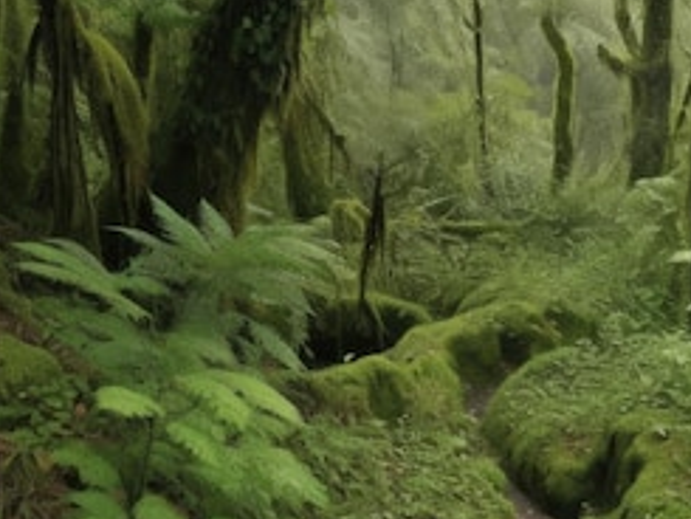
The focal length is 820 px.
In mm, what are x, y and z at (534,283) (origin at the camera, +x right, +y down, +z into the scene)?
(2636, 315, 11316)

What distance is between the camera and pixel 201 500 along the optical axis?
362 cm

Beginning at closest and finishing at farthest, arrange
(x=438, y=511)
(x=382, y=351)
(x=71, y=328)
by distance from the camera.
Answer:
(x=71, y=328) → (x=438, y=511) → (x=382, y=351)

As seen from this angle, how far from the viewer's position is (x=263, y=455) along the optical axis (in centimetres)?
342

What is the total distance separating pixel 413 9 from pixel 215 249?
22.2 meters

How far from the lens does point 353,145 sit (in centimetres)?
1858

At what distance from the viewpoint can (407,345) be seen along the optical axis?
343 inches

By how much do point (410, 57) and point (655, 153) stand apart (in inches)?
432

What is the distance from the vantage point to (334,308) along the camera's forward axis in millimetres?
8454

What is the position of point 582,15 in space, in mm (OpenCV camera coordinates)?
(7599, -7694, 26536)

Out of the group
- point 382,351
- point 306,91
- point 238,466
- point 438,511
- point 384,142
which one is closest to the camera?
point 238,466

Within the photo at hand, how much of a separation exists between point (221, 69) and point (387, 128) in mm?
14466

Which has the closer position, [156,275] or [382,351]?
[156,275]

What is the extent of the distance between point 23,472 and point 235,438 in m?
0.90

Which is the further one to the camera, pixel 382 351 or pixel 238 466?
pixel 382 351

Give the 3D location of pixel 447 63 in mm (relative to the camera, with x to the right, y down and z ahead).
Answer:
(3079, -5503, 24639)

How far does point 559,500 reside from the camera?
6140mm

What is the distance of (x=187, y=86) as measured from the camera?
18.5ft

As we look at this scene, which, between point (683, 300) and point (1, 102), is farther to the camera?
point (683, 300)

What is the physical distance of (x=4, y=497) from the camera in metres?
3.32

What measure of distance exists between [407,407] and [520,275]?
5.48 meters

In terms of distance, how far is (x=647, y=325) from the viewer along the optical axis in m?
8.93

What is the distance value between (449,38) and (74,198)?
2171 cm
